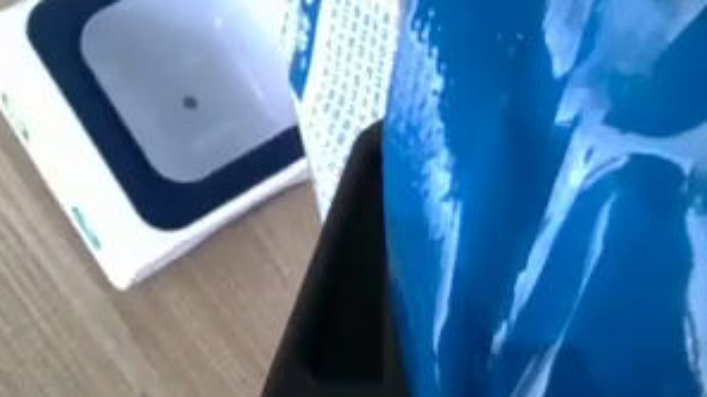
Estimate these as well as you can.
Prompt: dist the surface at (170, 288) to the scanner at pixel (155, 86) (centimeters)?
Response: 8.4 centimeters

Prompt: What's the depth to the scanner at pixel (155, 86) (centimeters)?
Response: 24.2 centimeters

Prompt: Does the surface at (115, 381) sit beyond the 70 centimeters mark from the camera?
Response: nope

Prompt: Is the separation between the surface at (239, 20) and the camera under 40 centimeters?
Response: yep

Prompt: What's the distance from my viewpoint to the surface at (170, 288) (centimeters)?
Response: 29.0 centimeters

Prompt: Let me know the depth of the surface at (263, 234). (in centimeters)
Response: 30.4 centimeters

